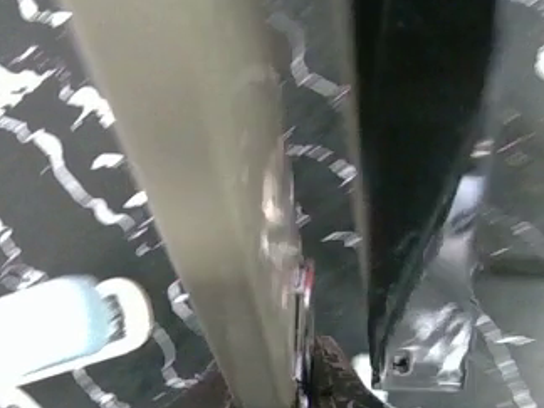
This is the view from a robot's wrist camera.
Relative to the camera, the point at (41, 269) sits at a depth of 28.0 cm.
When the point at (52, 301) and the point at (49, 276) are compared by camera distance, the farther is the point at (49, 276).
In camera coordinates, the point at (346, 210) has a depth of 26.1 cm.
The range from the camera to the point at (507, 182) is 25.1 cm.
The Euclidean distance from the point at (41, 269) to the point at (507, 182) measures 19.5 cm.
